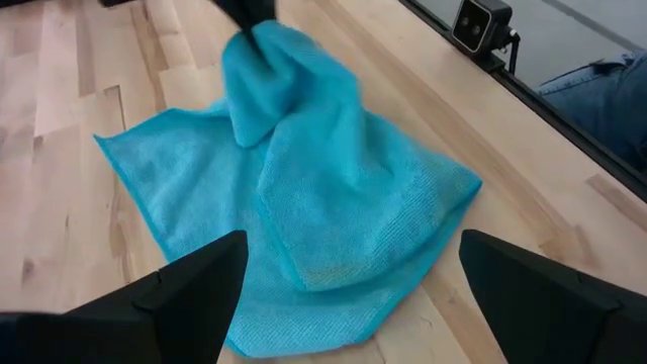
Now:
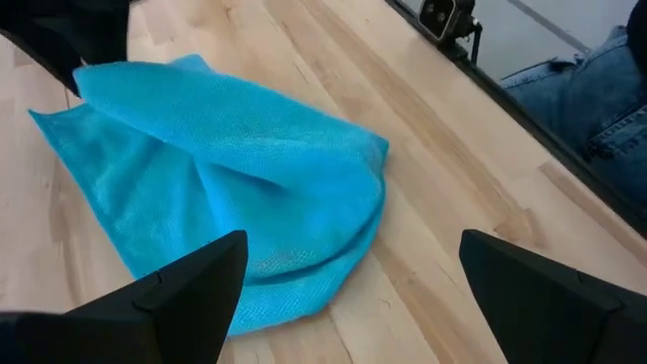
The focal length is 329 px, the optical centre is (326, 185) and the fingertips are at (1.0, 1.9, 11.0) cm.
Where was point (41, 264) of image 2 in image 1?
[102, 278]
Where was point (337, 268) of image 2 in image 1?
[382, 299]
